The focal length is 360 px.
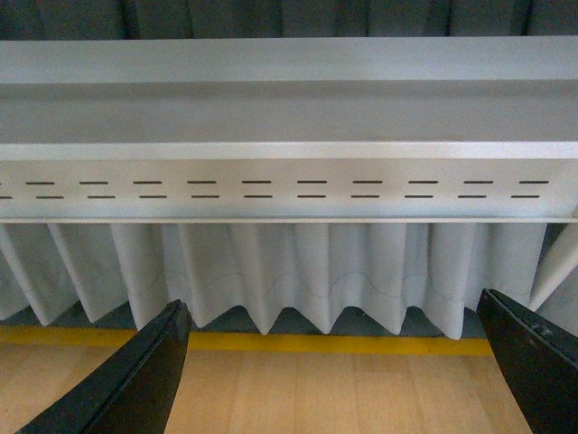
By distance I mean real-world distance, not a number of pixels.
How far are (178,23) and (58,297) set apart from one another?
0.622 m

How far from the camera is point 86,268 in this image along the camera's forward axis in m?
0.753

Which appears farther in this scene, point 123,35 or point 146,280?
point 146,280

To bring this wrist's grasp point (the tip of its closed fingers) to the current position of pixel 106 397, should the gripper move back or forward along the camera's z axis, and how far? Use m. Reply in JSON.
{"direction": "back", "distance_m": 0.035}

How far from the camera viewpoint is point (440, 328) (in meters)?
0.749

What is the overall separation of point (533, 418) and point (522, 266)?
0.717 meters

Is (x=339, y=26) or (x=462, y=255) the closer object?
(x=339, y=26)

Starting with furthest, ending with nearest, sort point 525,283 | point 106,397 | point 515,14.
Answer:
point 525,283 → point 515,14 → point 106,397

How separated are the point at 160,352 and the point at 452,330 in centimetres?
73.7

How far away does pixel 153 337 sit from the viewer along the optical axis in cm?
8.1

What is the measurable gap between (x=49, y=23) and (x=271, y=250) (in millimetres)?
516

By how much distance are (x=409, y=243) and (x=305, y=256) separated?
21.9 cm

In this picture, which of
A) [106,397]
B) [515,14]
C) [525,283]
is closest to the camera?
[106,397]

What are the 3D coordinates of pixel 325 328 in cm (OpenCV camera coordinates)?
(7.3, 21.6, 72.5)

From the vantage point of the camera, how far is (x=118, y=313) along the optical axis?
0.814 m

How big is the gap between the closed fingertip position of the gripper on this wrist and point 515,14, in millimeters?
615

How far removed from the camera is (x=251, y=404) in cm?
68.5

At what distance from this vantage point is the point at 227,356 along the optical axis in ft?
2.462

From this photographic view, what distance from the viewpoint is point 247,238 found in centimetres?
71.9

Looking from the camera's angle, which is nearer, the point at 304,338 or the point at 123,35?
the point at 123,35

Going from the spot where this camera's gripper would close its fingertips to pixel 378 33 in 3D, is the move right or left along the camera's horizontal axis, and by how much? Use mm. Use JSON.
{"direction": "right", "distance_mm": 125}

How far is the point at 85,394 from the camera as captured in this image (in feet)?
0.217

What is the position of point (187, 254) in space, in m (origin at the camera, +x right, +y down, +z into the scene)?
(-0.204, 0.066, 0.719)

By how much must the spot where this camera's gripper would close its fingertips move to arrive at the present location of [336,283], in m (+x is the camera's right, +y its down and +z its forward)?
(0.094, 0.111, 0.676)

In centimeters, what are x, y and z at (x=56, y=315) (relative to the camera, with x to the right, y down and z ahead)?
(-49.7, 20.0, 76.0)

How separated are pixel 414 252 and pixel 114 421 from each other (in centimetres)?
74.8

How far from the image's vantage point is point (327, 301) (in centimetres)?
75.0
